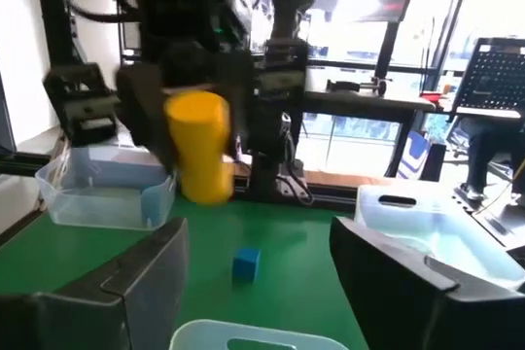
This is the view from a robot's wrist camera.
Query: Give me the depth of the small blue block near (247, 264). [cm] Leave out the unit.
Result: 40
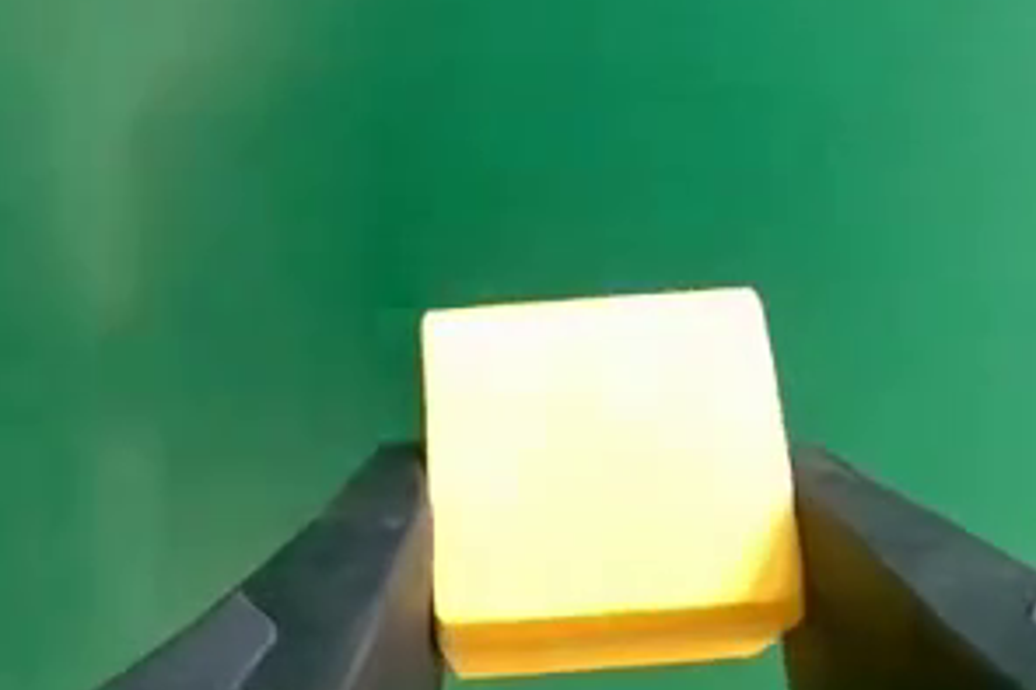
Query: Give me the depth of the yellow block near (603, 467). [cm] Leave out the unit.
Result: 9
